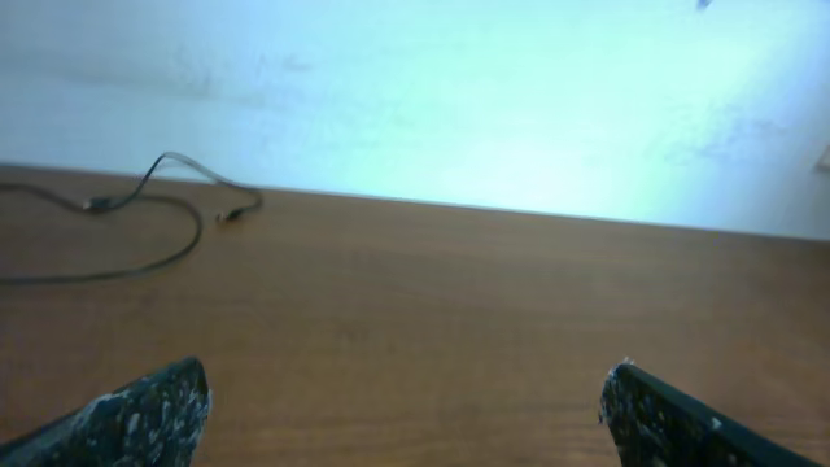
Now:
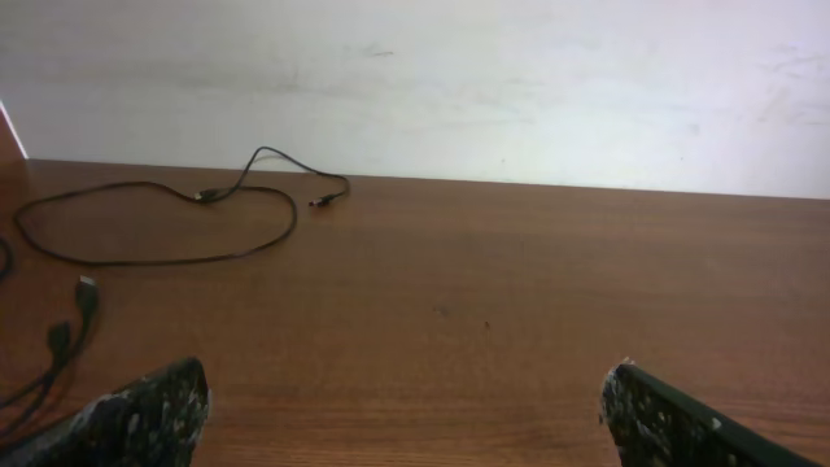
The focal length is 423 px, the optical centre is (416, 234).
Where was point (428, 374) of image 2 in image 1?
[328, 397]
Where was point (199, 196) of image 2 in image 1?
[88, 205]
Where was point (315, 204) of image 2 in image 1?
[223, 218]
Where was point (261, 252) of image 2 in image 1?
[157, 269]
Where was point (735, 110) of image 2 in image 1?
[620, 146]
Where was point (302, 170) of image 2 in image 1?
[210, 180]
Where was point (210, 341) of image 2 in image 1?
[90, 370]
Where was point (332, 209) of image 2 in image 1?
[241, 224]
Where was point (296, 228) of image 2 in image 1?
[199, 244]
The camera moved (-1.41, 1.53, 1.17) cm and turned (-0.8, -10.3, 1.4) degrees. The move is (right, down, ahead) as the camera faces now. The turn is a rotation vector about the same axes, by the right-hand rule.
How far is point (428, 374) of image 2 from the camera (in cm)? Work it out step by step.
In image 1: (328, 397)
Lens distortion: small
Without the rotation = (328, 397) rotated by (0.8, 10.3, -1.4) degrees = (409, 388)
Parallax in x = 409 − 428 = -19 px
Pixels from centre = 409 − 416 = -7 px
Depth = (focal length × move right − pixels from centre × move ahead) / parallax = (423 × (-1.41) − (-7) × 1.17) / (-19) = (-596.43 − (-8.19)) / (-19) = -588.24 / (-19) = 31.0 cm
